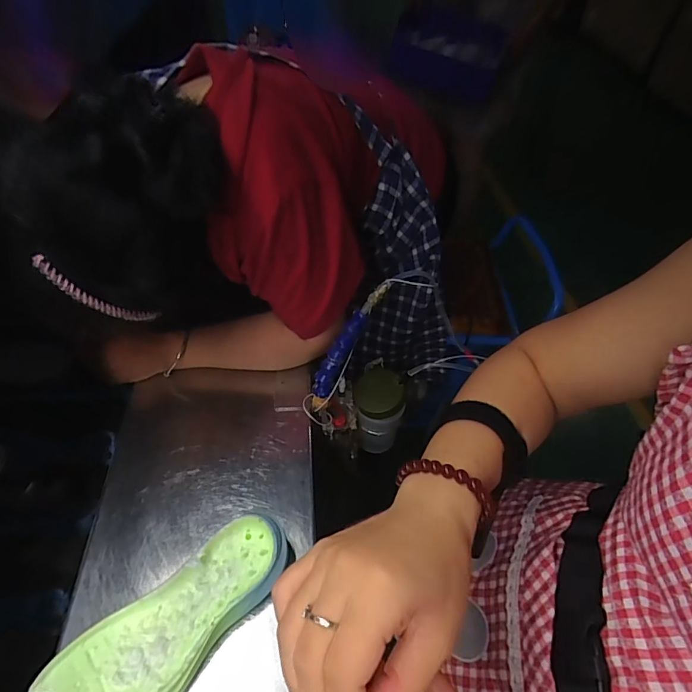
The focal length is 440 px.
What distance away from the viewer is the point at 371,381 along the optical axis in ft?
2.170

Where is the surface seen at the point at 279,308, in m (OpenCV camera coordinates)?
(-0.083, -0.046, 0.547)

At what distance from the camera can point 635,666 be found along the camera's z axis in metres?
0.245

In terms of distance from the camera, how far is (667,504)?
0.224 meters

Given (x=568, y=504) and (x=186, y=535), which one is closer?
(x=568, y=504)

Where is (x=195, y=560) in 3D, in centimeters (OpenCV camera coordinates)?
(-14.2, 20.3, 41.4)

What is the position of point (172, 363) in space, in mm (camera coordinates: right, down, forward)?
(-238, 24, 602)

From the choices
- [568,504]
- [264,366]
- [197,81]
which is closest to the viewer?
[568,504]

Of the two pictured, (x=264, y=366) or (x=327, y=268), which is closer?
(x=327, y=268)

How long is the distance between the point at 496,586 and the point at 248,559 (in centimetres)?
23.5

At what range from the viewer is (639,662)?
244mm

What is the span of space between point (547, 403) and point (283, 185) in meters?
0.324

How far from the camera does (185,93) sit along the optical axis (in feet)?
1.435

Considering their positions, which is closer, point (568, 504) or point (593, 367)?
point (593, 367)

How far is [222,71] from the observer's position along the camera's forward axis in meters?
0.434

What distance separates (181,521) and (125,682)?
145mm

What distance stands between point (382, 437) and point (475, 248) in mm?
775

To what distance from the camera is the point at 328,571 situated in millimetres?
200

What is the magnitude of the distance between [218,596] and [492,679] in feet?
0.810

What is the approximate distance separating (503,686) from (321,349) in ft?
1.296

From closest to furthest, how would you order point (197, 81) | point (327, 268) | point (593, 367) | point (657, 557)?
point (657, 557) < point (593, 367) < point (197, 81) < point (327, 268)

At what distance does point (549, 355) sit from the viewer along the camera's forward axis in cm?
32.3

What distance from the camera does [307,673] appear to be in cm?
18.0
